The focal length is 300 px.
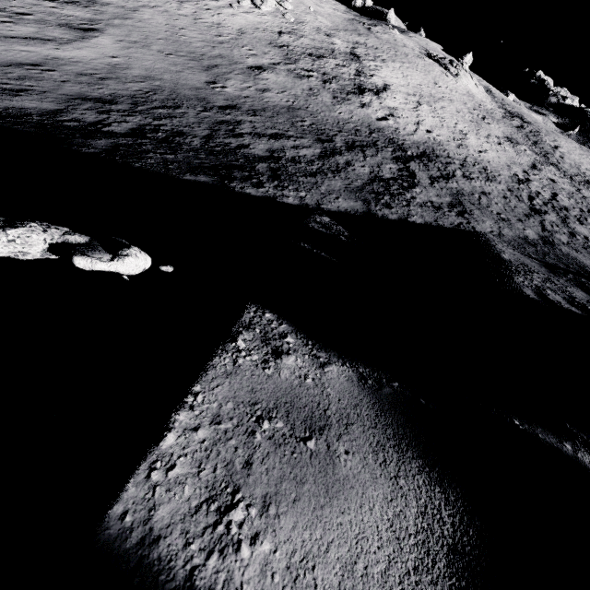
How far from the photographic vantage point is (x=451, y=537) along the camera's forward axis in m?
1.11

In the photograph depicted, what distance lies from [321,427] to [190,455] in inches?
22.3

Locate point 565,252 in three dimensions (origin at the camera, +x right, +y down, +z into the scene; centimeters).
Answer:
(935, -148, 1020)

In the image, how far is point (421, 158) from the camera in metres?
14.6

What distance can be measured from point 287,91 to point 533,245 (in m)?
13.7

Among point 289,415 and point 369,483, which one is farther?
point 289,415

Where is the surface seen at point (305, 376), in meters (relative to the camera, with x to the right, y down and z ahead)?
(0.06, 0.43, 1.57)

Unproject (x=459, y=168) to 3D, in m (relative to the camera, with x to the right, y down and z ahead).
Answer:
(8.46, -6.52, 15.16)

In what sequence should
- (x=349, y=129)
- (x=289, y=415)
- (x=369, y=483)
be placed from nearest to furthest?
(x=369, y=483) < (x=289, y=415) < (x=349, y=129)

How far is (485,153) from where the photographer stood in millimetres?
19766

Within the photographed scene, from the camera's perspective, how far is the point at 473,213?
36.1 ft

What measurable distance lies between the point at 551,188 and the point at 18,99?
25.6 meters

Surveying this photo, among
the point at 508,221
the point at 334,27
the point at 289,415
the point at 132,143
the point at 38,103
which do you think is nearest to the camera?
the point at 289,415

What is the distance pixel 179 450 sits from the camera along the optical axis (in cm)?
98

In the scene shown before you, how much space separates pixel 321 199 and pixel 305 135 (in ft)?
19.0

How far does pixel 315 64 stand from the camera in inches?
787

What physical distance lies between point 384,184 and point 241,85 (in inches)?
373

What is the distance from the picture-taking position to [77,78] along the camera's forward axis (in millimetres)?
10430

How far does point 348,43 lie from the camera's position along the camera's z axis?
84.9ft

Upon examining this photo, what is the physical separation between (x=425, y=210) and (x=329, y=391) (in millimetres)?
9819

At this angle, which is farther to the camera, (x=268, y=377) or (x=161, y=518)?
(x=268, y=377)

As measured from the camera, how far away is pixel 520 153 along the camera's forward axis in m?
23.5

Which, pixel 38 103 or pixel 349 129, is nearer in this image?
pixel 38 103
